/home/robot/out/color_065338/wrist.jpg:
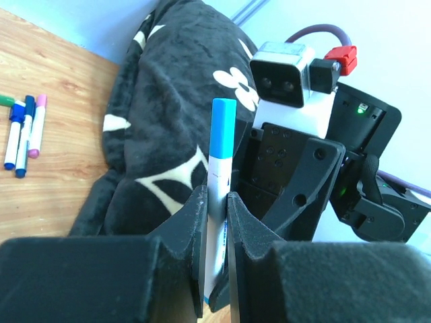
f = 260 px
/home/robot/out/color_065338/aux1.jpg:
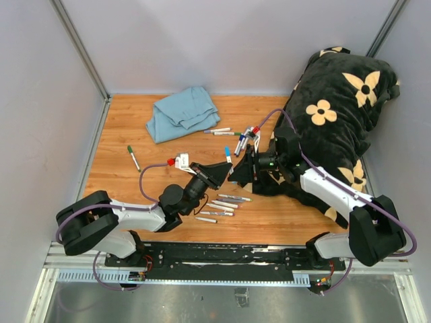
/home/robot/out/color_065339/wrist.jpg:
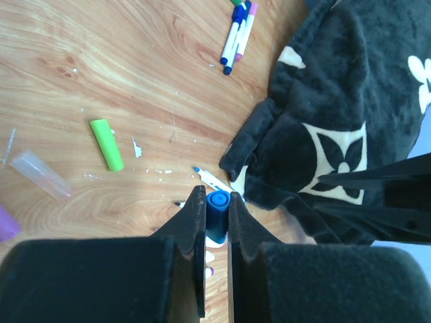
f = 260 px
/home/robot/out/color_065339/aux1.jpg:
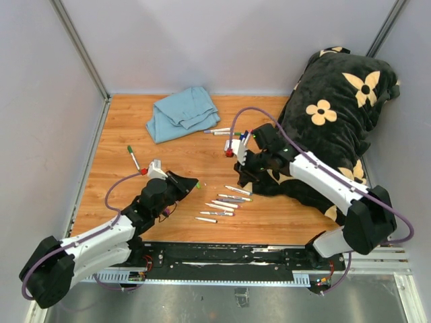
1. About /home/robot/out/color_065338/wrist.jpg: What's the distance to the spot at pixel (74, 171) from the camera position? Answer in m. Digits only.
0.37
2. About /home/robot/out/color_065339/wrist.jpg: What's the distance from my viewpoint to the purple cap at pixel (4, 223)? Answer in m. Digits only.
0.15
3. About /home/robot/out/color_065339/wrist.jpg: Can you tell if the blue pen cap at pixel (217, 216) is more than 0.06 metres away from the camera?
Yes
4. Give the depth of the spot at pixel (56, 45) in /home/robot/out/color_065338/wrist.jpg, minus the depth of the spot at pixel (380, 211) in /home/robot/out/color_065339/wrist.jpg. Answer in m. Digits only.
0.29
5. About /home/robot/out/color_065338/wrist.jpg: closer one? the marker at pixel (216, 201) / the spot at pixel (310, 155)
marker at pixel (216, 201)
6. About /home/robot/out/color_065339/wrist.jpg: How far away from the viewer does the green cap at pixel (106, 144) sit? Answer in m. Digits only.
0.20
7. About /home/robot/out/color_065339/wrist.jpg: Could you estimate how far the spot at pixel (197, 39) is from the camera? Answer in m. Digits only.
0.31
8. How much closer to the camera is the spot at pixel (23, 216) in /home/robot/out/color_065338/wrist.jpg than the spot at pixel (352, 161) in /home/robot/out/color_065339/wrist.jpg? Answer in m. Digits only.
0.09
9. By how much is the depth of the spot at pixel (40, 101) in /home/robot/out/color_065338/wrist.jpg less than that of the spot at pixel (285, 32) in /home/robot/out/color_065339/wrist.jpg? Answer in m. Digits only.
0.17
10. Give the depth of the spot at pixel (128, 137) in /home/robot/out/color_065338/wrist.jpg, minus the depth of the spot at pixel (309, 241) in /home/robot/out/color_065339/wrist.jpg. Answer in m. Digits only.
-0.19
